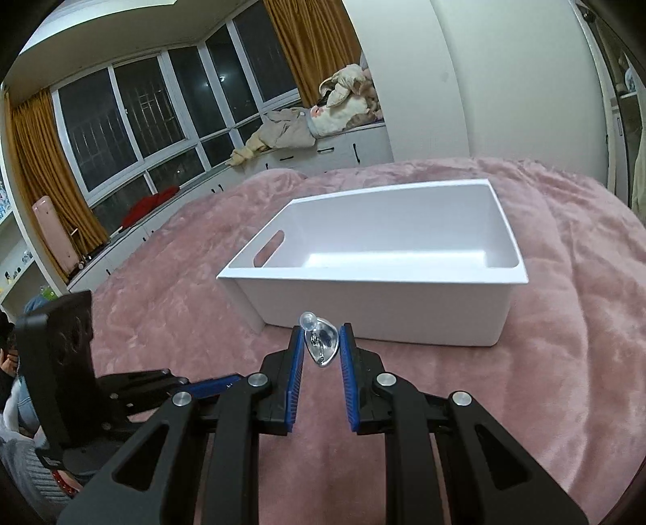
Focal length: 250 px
How far back from the lens is the point at (342, 97)?
1.25 m
How far is the point at (222, 130) from where the picture was taken?
2.46 m
between the point at (277, 112) and the point at (242, 178) which is further from camera
The point at (242, 178)
Estimate depth: the point at (231, 88).
2.19 m
Figure out the depth difference between the point at (342, 162) and the closer point at (230, 347)
1.32 m
The point at (242, 178) is how far from the point at (342, 97)?
1.22 m
Calculate the distance from the point at (342, 162) to the point at (277, 112).
0.81 m
